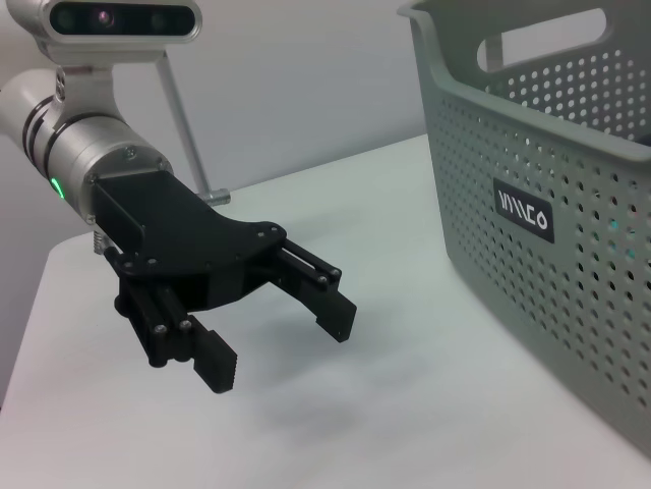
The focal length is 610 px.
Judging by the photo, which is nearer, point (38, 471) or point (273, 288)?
point (38, 471)

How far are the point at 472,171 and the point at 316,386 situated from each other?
164 millimetres

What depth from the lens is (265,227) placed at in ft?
1.068

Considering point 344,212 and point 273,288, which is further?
point 344,212

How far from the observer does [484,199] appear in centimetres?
36.7

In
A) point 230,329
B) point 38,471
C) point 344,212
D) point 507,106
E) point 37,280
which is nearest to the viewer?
point 507,106

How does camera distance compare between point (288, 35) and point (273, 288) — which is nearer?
point (273, 288)

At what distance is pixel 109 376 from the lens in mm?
455

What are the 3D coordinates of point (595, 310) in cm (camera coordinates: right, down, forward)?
(12.1, 2.8, 28.5)

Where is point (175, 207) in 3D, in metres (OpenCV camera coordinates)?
(-0.082, -0.022, 0.325)

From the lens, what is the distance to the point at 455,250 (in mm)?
456

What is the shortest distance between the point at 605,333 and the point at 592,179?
7.5 centimetres

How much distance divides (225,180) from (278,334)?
0.357 m

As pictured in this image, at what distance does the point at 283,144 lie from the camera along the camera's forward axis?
75.8 centimetres

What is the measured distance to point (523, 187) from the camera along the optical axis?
0.313m

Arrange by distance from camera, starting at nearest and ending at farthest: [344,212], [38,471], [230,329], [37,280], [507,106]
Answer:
[507,106]
[38,471]
[230,329]
[344,212]
[37,280]

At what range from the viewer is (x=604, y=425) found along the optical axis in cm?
31.3

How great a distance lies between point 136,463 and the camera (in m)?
0.367

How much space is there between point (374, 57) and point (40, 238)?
0.459 m

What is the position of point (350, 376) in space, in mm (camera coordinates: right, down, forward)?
(12, 81, 392)

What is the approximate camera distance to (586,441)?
0.308 meters

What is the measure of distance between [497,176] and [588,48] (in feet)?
0.734

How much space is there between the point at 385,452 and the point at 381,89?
0.521 meters
